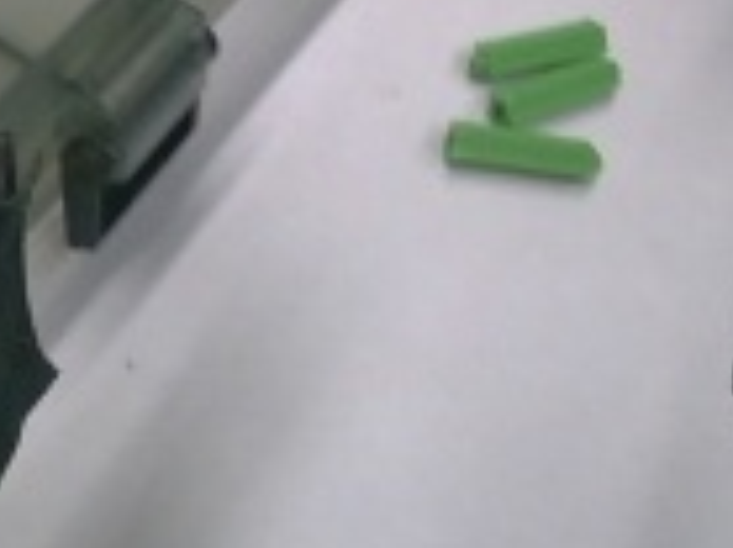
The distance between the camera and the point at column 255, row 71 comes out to 18.2 centimetres.
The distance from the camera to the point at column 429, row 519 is 15.8 centimetres.
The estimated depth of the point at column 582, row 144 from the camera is 18.6 centimetres.
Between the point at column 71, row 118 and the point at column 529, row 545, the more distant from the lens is the point at column 529, row 545.
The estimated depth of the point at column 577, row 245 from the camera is 18.3 centimetres.
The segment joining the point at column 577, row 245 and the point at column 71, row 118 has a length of 8.5 centimetres.
